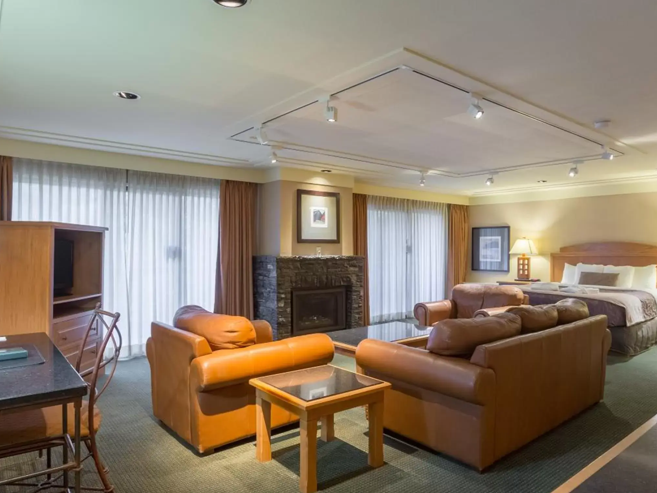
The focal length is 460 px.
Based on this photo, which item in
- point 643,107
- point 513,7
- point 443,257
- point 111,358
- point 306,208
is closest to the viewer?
point 513,7

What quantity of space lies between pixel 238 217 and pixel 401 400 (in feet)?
13.5

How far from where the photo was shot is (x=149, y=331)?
604cm

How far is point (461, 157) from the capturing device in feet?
18.3

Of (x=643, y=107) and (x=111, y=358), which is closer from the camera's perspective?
(x=643, y=107)

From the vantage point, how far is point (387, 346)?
3.05 meters

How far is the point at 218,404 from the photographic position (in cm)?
293

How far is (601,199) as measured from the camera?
7245 millimetres

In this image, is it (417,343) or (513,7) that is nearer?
(513,7)

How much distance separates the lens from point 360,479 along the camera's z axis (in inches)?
101

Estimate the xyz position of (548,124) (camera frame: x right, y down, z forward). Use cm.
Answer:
(194, -106, 395)

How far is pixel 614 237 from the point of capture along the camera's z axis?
707 cm

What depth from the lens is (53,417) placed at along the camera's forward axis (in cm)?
231

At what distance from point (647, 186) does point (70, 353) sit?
782cm

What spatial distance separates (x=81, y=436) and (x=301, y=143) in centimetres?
348

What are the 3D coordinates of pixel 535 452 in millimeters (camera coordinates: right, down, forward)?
(1337, 1330, 2829)

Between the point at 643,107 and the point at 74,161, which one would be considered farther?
the point at 74,161

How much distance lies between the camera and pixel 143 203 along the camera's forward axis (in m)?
5.82

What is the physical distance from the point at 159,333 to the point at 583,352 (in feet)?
10.4

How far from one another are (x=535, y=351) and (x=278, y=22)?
2412mm

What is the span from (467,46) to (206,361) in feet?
7.65

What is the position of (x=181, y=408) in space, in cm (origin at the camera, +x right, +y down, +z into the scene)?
(-96, 108, 311)

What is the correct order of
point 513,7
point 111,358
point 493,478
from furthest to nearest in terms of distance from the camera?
point 111,358
point 493,478
point 513,7
